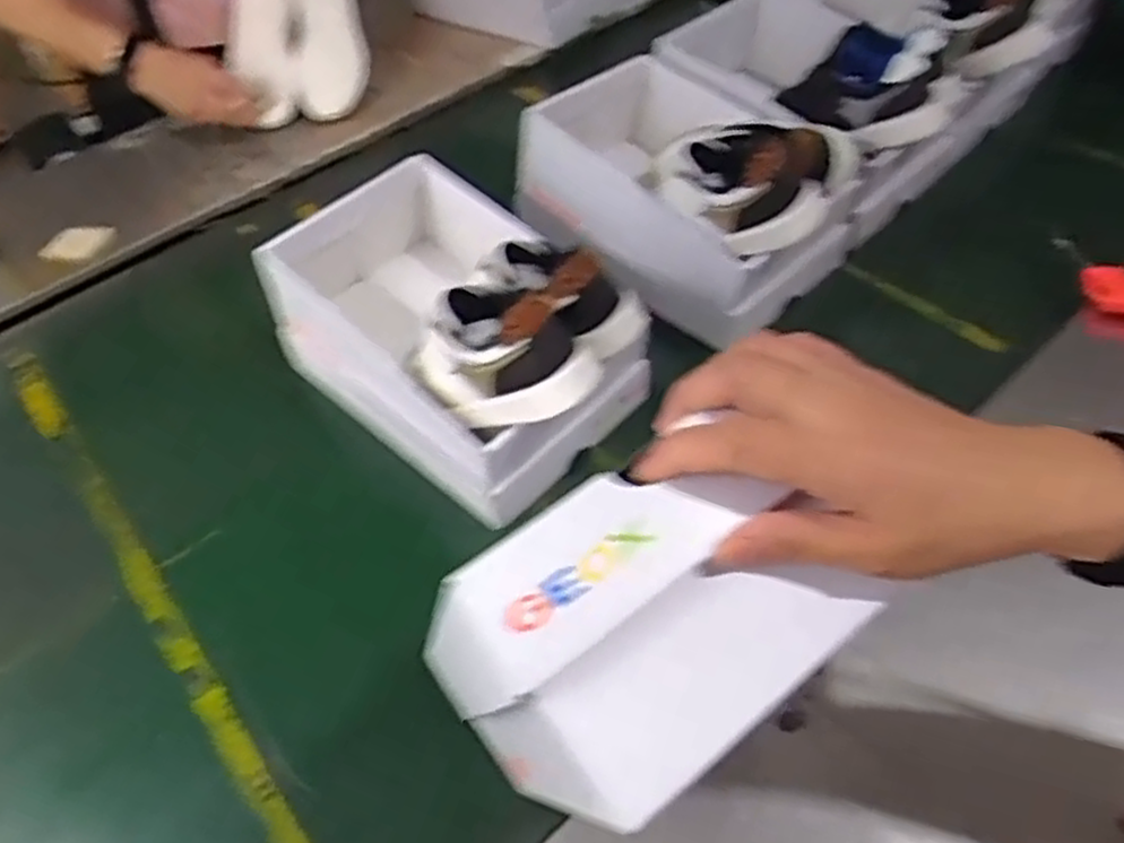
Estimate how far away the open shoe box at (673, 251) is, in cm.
88.9
